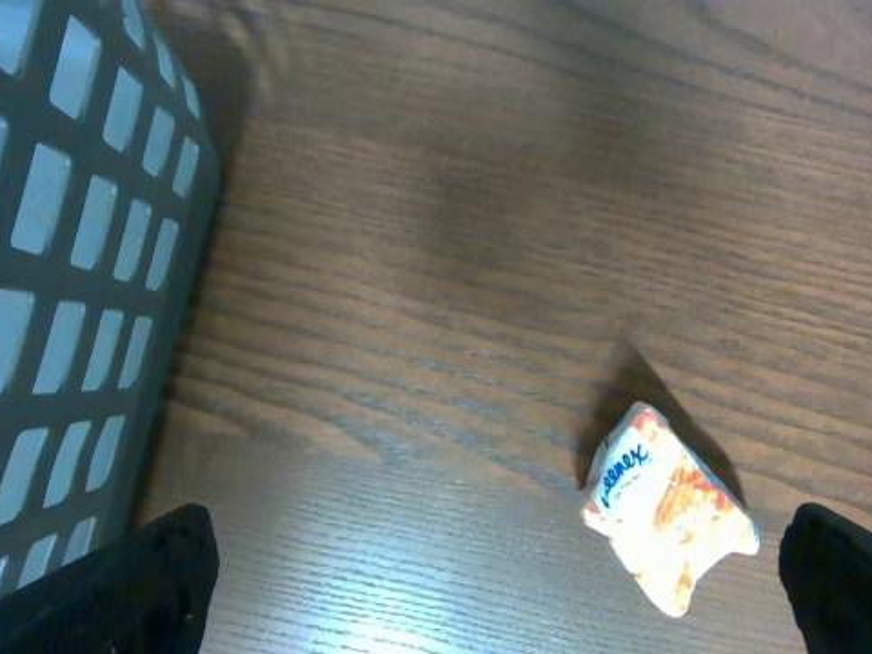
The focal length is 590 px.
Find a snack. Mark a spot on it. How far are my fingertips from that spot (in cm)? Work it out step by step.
Where the fingertips would meet: at (491, 537), depth ~ 9.5 cm
Snack: at (671, 518), depth ~ 21.5 cm
Ahead = object depth - fingertip depth = 21.5 - 9.5 = 12.0 cm
Right of the fingertips ~ 6.4 cm
Down from the fingertips ~ 3.6 cm
Total distance = sqrt(ahead**2 + right**2 + down**2) = sqrt(12.0**2 + 6.4**2 + 3.6**2) = 14.1 cm
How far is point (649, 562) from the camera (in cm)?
22.0
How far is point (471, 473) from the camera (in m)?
0.256
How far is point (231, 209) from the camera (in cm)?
26.5
